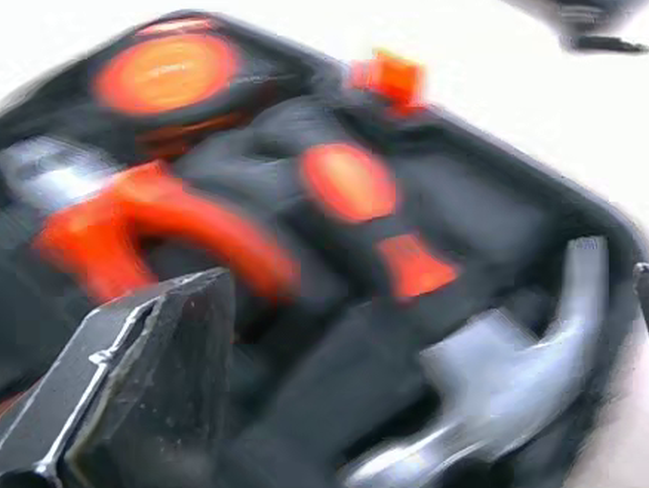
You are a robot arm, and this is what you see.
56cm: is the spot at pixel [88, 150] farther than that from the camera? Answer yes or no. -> No
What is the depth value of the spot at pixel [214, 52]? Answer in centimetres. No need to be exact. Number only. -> 25
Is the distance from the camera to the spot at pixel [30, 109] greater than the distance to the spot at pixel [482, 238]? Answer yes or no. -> Yes
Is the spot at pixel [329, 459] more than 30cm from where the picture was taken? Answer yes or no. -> No
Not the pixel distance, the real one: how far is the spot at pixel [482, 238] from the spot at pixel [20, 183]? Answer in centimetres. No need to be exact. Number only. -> 17
